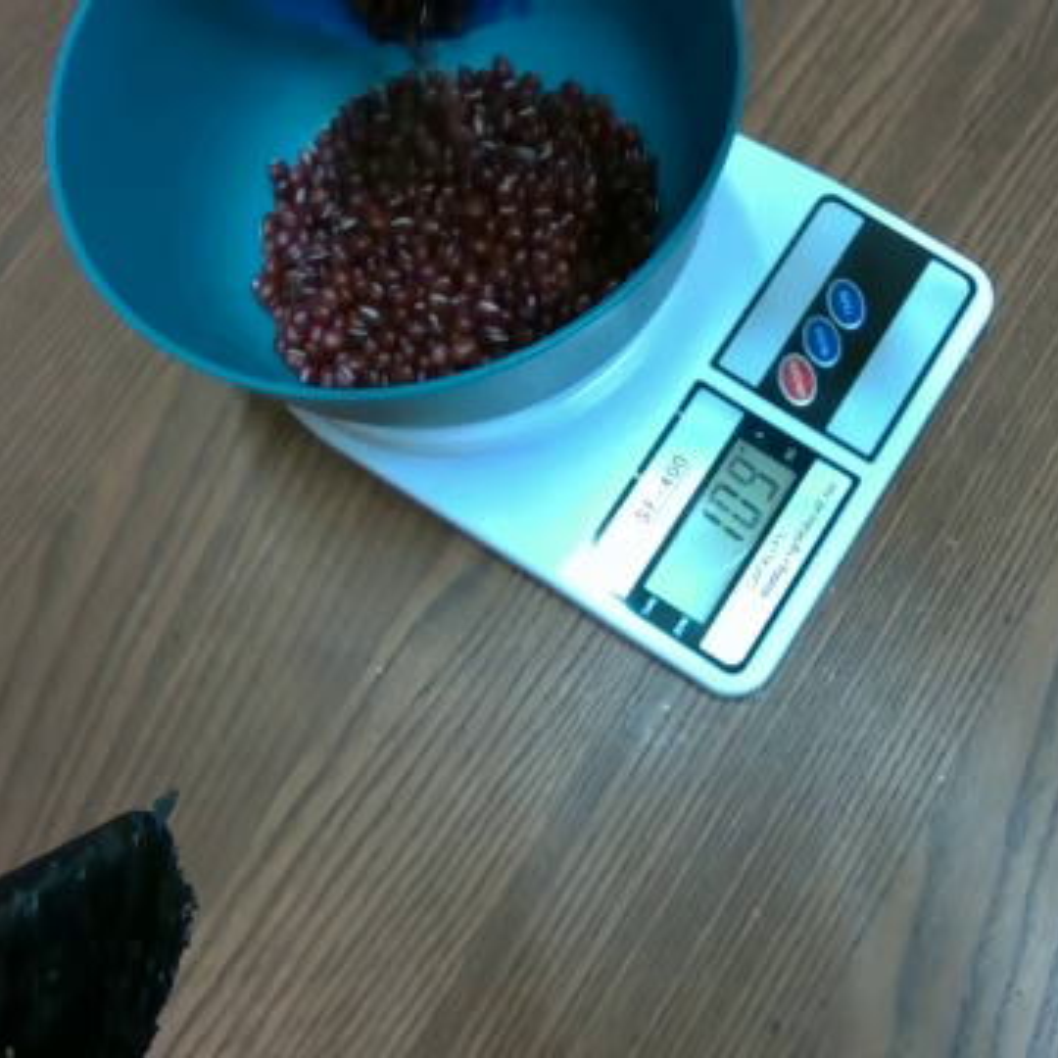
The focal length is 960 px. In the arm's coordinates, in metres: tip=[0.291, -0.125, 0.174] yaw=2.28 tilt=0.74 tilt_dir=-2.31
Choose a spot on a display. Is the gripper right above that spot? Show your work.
Display: pixel (745, 495)
Spot straight below the gripper: (715, 824)
Error right in the image ≈ 0.010 m
Error up in the image ≈ 0.092 m
Image right, in the arm's axes = (cos(yaw), sin(yaw)) = (cos(2.28), sin(2.28)) = (-0.651, 0.759)
Image up, in the arm's axes = (-sin(yaw), cos(yaw)) = (-0.759, -0.651)
Move = error right * image right + error up * image up = 0.010 * (-0.651, 0.759) + 0.092 * (-0.759, -0.651) = (-0.076, -0.052) m
Goal = tip + move = (0.291, -0.125) + (-0.076, -0.052) = (0.215, -0.177) m
Distance to move = sqrt((-0.076)^2 + (-0.052)^2) = 0.092 m
Lined up (within 0.02 m)? 0.092 >= 0.02, so no
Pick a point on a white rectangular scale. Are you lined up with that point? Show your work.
White rectangular scale: pixel (671, 489)
Spot straight below the gripper: (715, 824)
Error right in the image ≈ -0.011 m
Error up in the image ≈ 0.093 m
Image right, in the arm's axes = (cos(yaw), sin(yaw)) = (cos(2.28), sin(2.28)) = (-0.651, 0.759)
Image up, in the arm's axes = (-sin(yaw), cos(yaw)) = (-0.759, -0.651)
Move = error right * image right + error up * image up = -0.011 * (-0.651, 0.759) + 0.093 * (-0.759, -0.651) = (-0.063, -0.069) m
Goal = tip + move = (0.291, -0.125) + (-0.063, -0.069) = (0.228, -0.194) m
Distance to move = sqrt((-0.063)^2 + (-0.069)^2) = 0.093 m
Lined up (within 0.02 m)? 0.093 >= 0.02, so no
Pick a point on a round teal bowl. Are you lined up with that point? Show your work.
Round teal bowl: pixel (201, 89)
Spot straight below the gripper: (715, 824)
Error right in the image ≈ -0.140 m
Error up in the image ≈ 0.196 m
Image right, in the arm's axes = (cos(yaw), sin(yaw)) = (cos(2.28), sin(2.28)) = (-0.651, 0.759)
Image up, in the arm's axes = (-sin(yaw), cos(yaw)) = (-0.759, -0.651)
Move = error right * image right + error up * image up = -0.140 * (-0.651, 0.759) + 0.196 * (-0.759, -0.651) = (-0.058, -0.234) m
Goal = tip + move = (0.291, -0.125) + (-0.058, -0.234) = (0.233, -0.359) m
Distance to move = sqrt((-0.058)^2 + (-0.234)^2) = 0.241 m
Lined up (within 0.02 m)? 0.241 >= 0.02, so no
